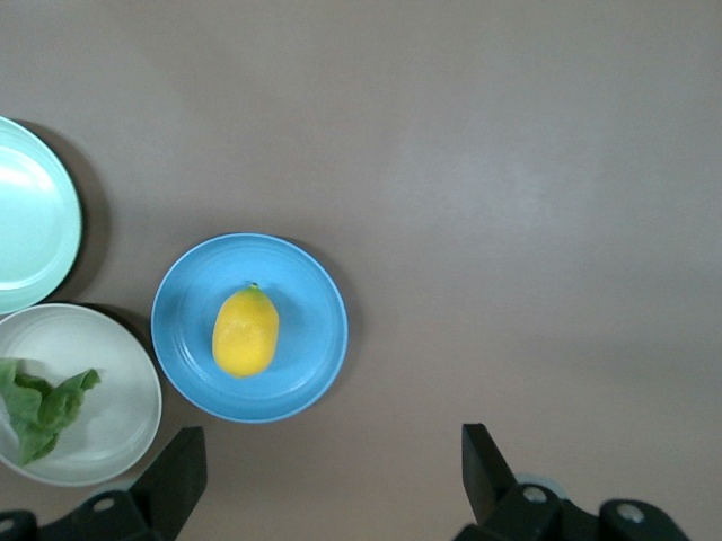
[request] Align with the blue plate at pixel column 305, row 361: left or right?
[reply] left
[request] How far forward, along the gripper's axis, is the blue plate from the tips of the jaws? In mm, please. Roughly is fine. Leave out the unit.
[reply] 292
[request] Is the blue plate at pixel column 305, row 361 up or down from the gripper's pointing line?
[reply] down
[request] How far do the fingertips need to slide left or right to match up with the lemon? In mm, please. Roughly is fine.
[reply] 94 left
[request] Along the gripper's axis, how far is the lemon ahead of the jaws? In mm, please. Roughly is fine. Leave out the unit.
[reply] 235
